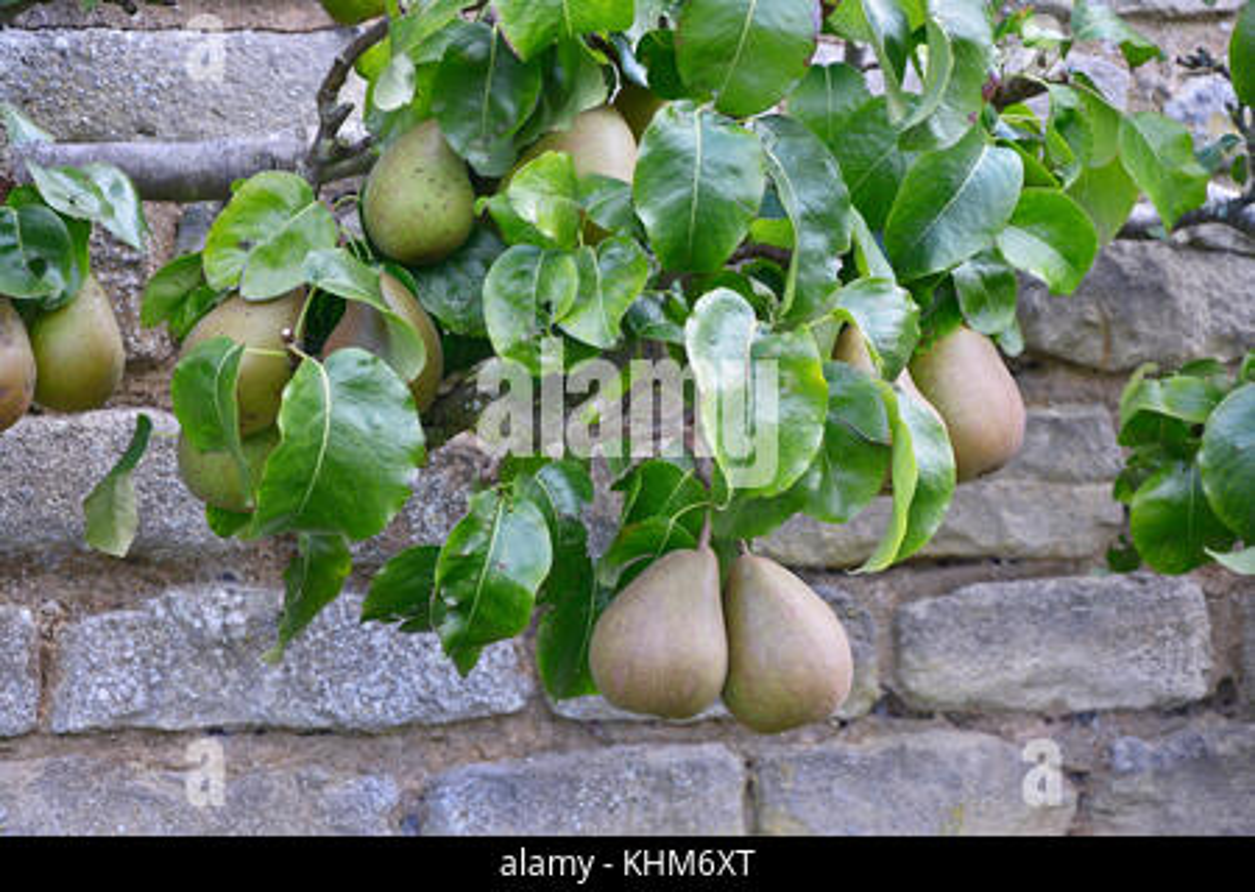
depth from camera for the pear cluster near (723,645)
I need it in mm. 1079
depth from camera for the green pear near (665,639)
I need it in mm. 1055
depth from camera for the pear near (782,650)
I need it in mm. 1080
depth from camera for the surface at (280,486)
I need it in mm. 938
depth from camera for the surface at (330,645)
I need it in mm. 1552
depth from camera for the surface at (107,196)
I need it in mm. 1160
